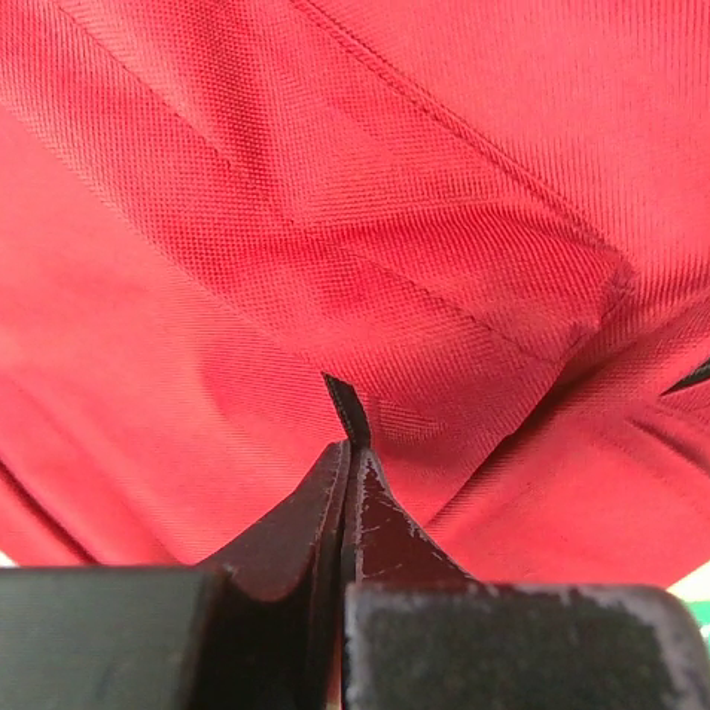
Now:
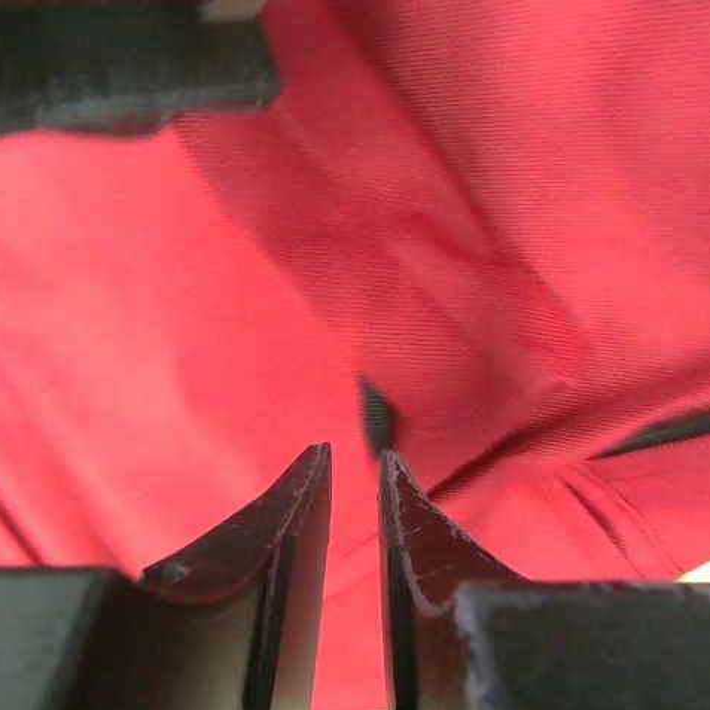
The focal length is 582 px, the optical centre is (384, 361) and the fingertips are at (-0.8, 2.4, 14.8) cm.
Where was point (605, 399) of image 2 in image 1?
[666, 323]
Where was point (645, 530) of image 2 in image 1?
out of view
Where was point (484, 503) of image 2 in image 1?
[548, 463]
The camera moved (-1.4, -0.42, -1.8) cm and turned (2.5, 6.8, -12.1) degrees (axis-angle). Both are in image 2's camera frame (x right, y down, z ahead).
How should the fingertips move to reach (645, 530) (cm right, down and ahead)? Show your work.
In image 1: out of view, so can't triangulate
Depth ~ 17.5 cm
Right of the camera = (x - centre x) * depth / focal length = (645 - 384) * 17.5 / 582 = 7.8 cm
Down from the camera = (y - centre y) * depth / focal length = (530 - 361) * 17.5 / 582 = 5.1 cm
Offset = (right, down, depth) - fingertips = (7.8, 5.1, 17.5) - (-0.8, 2.4, 14.8) = (8.6, 2.7, 2.7) cm
Would the fingertips close on that exact spot? no
